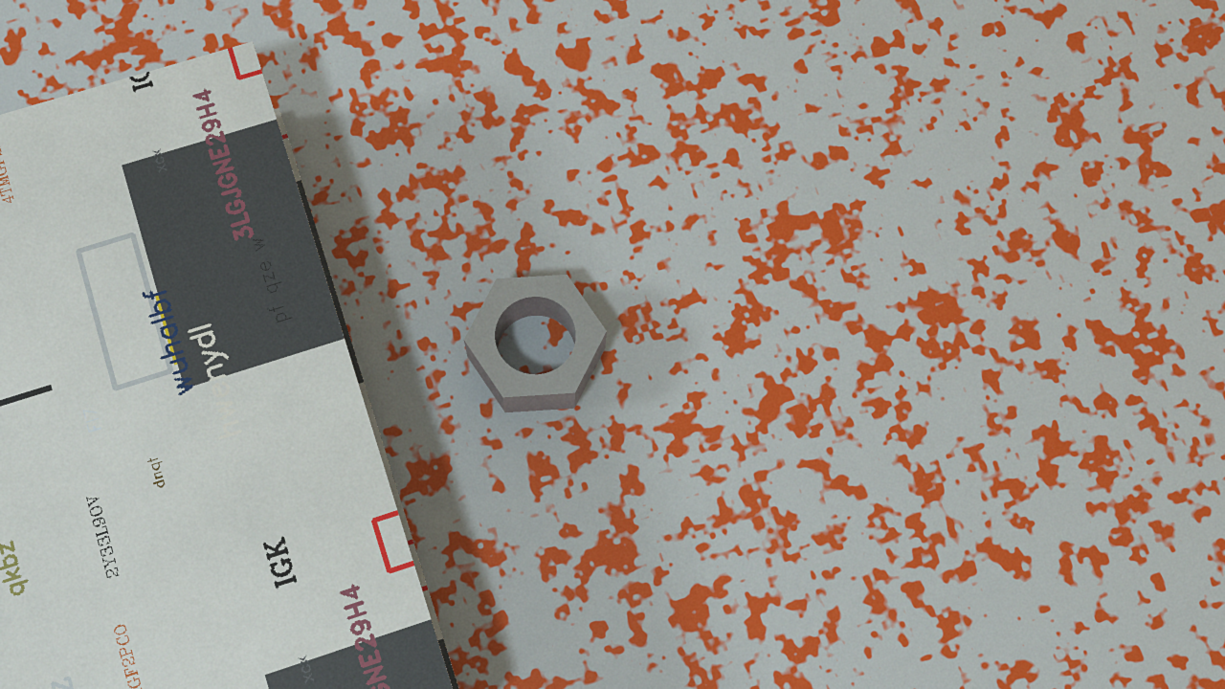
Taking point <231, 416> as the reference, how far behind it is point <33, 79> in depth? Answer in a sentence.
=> Point <33, 79> sits deeper in the scene than point <231, 416>, by 5.6 centimetres.
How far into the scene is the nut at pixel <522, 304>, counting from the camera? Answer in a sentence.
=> The range from the camera to the nut at pixel <522, 304> is 36.0 centimetres.
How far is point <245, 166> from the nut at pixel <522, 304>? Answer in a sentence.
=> The distance from point <245, 166> to the nut at pixel <522, 304> is 6.4 centimetres.
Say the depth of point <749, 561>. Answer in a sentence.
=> The depth of point <749, 561> is 35.6 centimetres.
